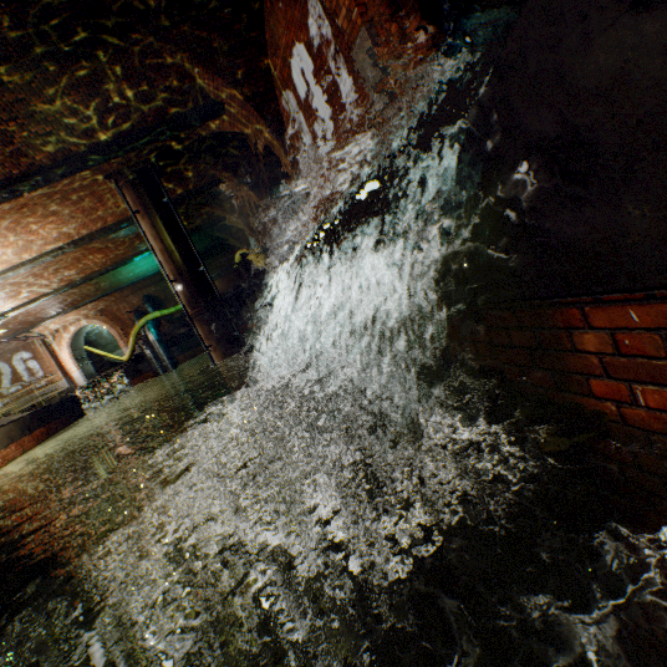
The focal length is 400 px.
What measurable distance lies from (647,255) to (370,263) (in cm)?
271

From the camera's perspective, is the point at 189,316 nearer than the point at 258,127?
No

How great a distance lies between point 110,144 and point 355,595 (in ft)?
33.5

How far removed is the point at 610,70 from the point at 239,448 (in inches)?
698

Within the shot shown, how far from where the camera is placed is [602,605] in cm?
220

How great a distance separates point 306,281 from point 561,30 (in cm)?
371

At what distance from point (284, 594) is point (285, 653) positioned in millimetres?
1276

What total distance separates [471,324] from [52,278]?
1889 centimetres

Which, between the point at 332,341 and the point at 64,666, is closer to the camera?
the point at 332,341

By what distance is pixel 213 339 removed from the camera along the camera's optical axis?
11.9 m

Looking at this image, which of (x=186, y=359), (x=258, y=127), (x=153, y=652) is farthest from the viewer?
(x=186, y=359)

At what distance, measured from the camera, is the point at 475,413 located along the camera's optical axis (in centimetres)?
297

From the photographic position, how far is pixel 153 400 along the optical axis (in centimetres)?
2547

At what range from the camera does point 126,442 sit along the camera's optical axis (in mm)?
25246

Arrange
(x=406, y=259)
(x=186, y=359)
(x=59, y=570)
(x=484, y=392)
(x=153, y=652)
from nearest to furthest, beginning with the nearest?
(x=484, y=392) < (x=406, y=259) < (x=153, y=652) < (x=59, y=570) < (x=186, y=359)

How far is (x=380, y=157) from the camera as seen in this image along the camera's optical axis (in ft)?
21.6

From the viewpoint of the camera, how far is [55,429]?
54.5 ft

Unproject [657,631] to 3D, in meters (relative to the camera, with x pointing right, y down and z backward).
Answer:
(1.53, 1.41, -1.87)

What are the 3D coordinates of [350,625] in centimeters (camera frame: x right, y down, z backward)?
(25, 431, -565)

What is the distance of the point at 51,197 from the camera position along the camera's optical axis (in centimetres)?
1050

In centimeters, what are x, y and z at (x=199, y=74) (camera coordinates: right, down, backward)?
(-278, -534, -844)

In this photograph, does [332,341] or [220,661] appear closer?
[332,341]

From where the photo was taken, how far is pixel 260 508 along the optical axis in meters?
10.7
